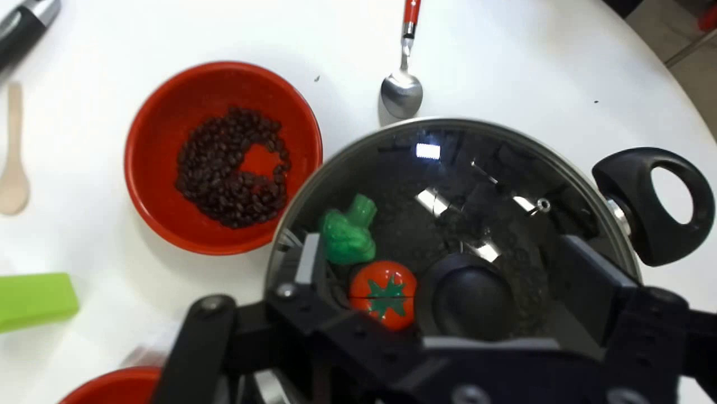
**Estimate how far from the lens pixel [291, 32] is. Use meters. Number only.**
0.416

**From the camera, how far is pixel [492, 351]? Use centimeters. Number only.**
9.6

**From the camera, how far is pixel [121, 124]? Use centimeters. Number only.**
40.5

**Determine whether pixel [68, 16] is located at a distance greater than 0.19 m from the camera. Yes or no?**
yes

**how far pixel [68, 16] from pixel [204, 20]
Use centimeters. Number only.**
14.3

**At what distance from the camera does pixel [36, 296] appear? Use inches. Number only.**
13.2

